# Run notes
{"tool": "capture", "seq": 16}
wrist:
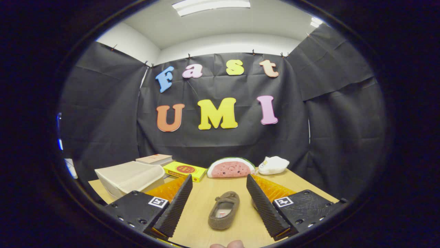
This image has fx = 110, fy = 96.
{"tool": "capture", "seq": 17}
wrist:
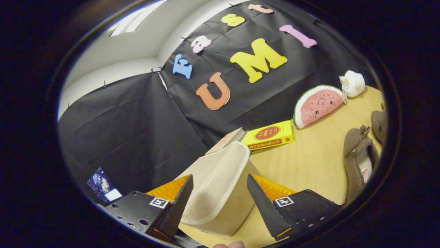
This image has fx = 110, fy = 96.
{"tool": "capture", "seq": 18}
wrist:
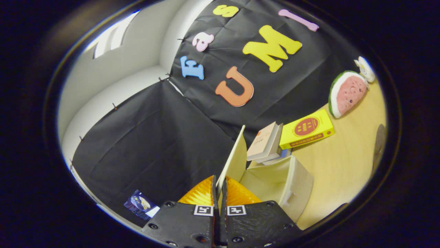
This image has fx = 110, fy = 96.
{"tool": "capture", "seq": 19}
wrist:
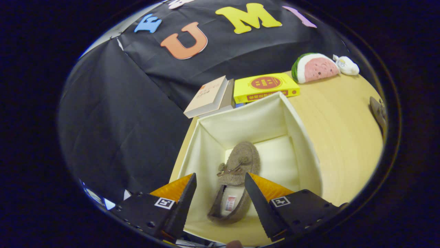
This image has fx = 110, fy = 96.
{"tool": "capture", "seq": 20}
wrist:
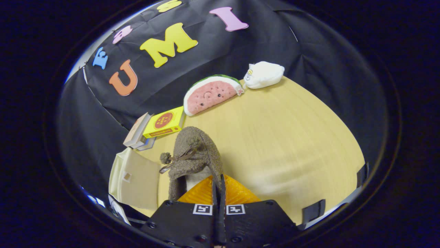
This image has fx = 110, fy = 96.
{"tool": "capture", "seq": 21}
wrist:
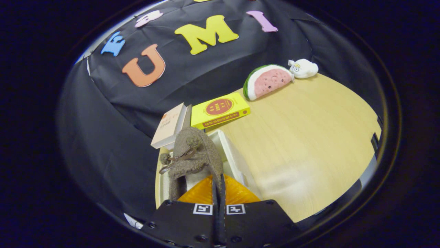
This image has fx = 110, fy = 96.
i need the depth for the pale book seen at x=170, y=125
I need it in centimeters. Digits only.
47.8
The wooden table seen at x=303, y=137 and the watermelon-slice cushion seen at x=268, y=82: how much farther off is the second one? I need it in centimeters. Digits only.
16.4
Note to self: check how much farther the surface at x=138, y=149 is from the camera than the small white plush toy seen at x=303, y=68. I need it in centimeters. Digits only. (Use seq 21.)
30.6
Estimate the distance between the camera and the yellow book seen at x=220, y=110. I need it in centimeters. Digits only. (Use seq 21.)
48.9
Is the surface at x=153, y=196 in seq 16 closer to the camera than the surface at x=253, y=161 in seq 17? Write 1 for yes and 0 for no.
1
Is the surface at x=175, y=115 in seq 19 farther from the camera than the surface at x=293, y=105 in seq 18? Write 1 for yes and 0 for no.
1
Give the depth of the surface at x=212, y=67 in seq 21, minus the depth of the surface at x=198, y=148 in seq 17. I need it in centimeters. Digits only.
-47.7
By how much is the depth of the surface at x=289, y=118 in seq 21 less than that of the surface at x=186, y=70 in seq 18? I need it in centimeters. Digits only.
62.0
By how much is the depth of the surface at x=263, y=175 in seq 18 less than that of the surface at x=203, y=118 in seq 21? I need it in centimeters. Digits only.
13.9
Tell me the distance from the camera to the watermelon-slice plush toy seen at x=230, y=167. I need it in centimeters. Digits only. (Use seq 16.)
61.8
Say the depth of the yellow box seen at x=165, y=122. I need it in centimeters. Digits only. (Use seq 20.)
53.3
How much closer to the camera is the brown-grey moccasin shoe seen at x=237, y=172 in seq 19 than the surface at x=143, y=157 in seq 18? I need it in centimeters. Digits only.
54.2
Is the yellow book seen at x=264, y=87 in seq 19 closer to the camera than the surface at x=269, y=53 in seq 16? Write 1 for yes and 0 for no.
1
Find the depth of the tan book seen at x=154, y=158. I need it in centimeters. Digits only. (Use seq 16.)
67.6
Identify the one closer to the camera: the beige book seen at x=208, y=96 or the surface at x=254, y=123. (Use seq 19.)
surface at x=254, y=123
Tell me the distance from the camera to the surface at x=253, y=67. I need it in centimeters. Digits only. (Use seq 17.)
68.4
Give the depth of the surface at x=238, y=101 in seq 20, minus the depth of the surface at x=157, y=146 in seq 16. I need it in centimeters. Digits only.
-48.8
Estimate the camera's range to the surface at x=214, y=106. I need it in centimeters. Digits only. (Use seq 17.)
98.9
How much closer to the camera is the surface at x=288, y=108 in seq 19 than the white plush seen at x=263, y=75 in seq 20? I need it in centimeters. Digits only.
26.0
